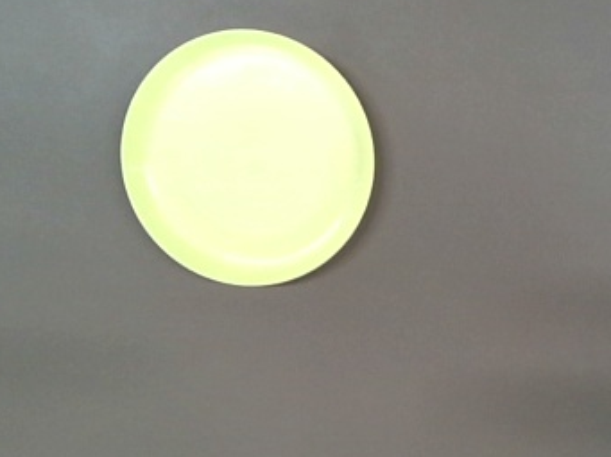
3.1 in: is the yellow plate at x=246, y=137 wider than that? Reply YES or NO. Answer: YES
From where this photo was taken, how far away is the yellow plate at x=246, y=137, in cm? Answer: 51 cm
